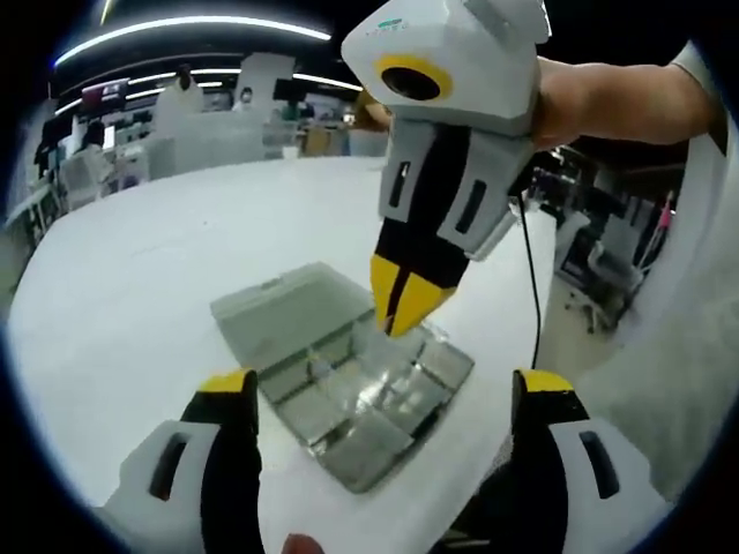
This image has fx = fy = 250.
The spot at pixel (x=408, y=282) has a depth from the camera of 5.1 inches.
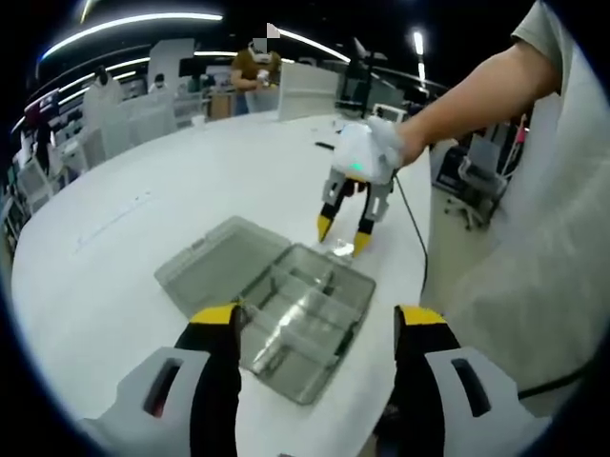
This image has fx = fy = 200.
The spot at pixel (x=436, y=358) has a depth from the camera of 2.1 inches.
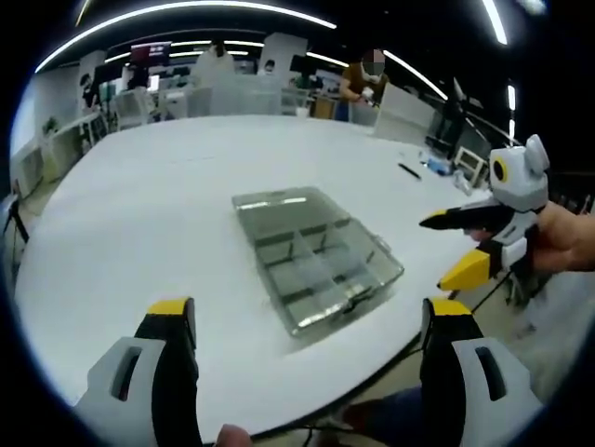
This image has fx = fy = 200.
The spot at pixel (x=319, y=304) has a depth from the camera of 8.9 inches.
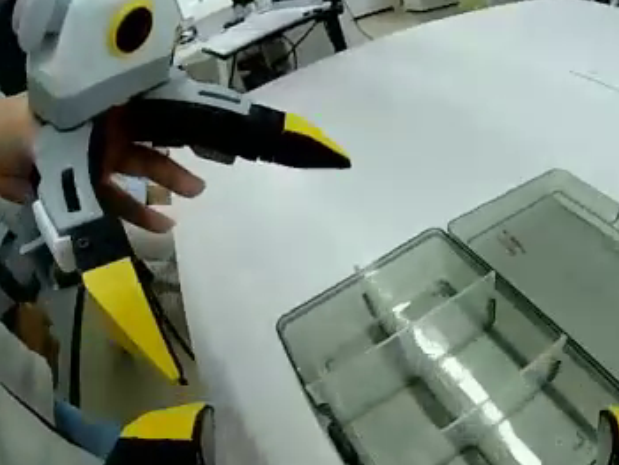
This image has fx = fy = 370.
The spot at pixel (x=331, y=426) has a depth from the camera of 6.3 inches.
